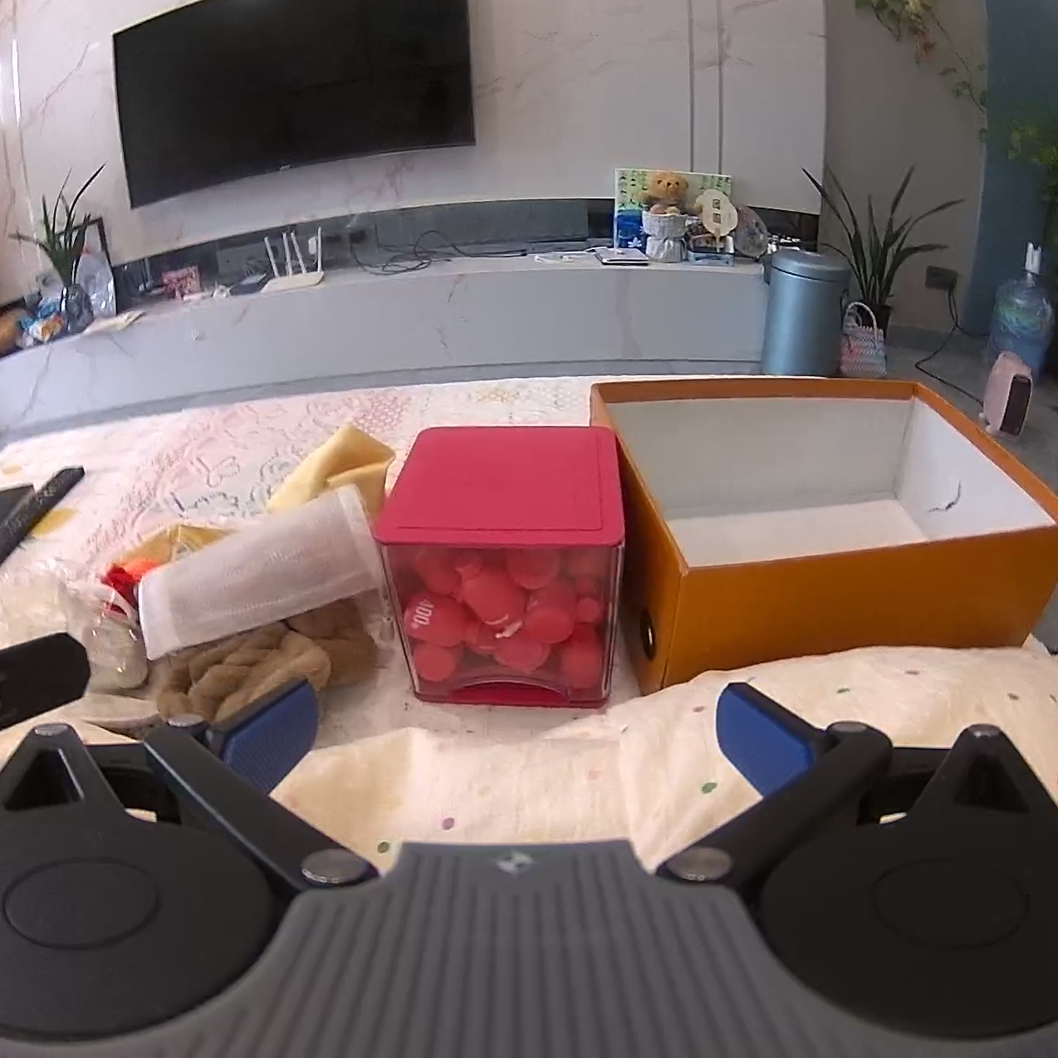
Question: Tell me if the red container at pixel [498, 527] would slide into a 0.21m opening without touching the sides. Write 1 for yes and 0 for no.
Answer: 1

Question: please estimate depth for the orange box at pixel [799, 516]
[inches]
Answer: About 18.6in from the camera.

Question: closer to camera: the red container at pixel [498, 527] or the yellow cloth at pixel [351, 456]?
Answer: The red container is in front.

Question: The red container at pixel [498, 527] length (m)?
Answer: My estimate is 0.157m.

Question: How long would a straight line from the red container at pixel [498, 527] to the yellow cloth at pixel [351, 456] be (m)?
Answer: Roughly 0.121m.

